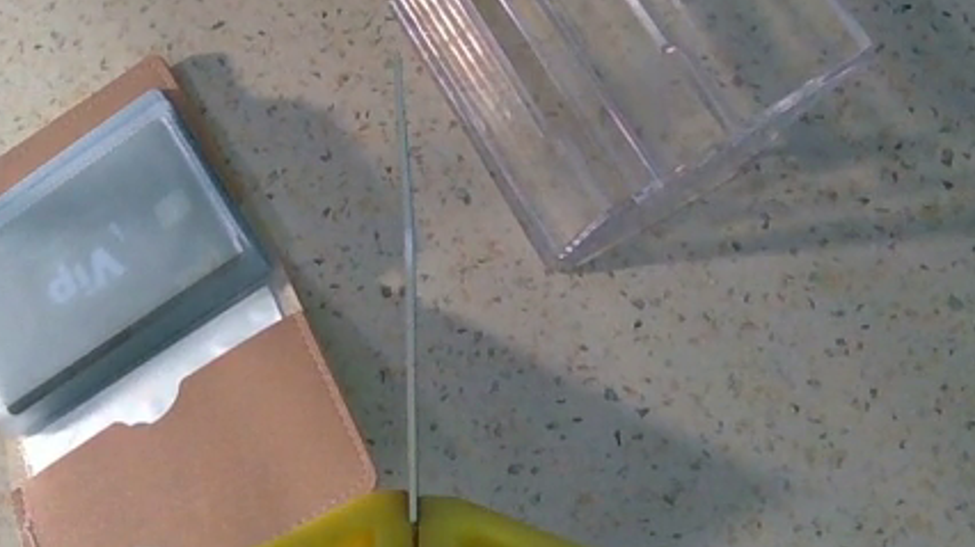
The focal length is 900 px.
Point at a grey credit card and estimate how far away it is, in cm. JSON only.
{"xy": [115, 248], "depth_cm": 27.0}
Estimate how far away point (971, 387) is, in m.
0.236
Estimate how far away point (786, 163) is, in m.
0.254
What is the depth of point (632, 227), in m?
0.258
